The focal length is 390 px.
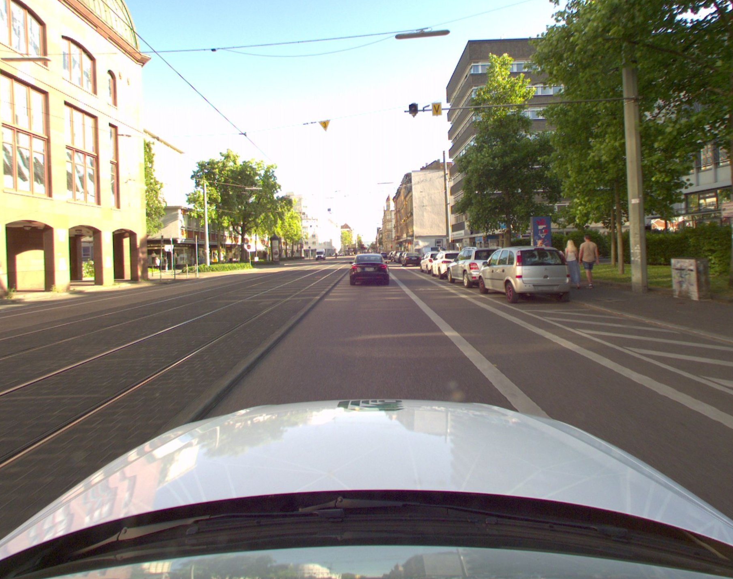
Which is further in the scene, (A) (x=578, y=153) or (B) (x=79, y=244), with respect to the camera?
(B) (x=79, y=244)

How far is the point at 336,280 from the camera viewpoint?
2004 cm

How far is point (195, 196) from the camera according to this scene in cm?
4789

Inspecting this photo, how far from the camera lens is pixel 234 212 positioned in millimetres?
59311

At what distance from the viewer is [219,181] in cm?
5187

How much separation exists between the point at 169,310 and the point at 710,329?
1293 cm

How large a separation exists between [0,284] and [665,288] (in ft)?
84.0

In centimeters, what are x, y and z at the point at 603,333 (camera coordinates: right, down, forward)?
(426, 76, 724)

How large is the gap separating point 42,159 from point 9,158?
185 cm

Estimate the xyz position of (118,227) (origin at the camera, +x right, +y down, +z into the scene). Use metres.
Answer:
(-16.29, -4.04, 25.58)

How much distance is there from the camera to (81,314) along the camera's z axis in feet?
41.6

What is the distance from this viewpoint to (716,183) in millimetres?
25973

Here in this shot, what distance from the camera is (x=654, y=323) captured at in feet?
26.4

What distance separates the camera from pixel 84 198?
22.8 metres

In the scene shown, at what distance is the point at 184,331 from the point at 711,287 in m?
13.5

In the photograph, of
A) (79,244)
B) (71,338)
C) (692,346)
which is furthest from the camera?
(79,244)

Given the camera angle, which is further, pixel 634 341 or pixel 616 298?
pixel 616 298

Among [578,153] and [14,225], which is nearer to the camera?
[578,153]

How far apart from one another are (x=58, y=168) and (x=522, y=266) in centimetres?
2348

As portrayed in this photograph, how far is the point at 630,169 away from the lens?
11558 mm

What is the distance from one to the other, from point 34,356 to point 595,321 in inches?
413

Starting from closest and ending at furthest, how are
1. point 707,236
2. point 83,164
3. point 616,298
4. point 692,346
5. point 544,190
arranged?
point 692,346
point 616,298
point 707,236
point 83,164
point 544,190

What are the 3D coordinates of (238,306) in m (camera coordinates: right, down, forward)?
(-3.85, 0.47, 12.01)
